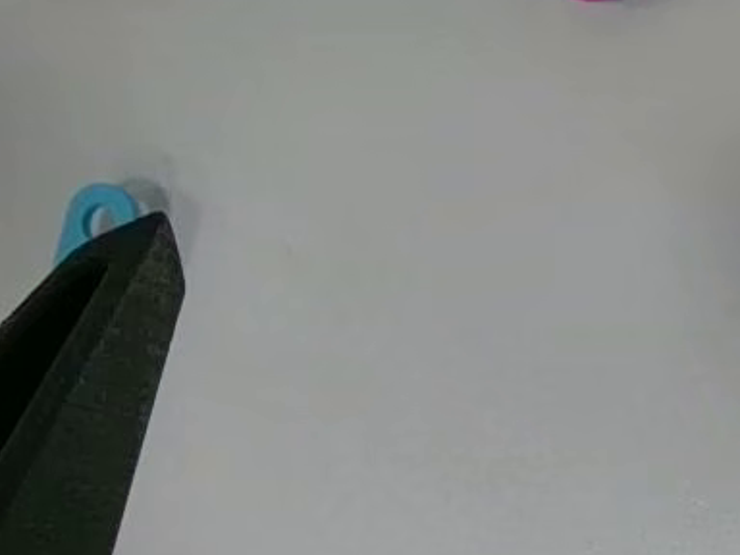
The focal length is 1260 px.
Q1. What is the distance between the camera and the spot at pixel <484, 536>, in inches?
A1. 11.1 inches.

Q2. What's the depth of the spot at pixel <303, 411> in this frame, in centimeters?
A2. 30.7 centimeters.

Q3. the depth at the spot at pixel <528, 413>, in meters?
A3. 0.283 meters.

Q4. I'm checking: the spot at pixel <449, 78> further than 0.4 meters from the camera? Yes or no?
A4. No.

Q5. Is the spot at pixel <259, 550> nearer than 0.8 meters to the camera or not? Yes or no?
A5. Yes.

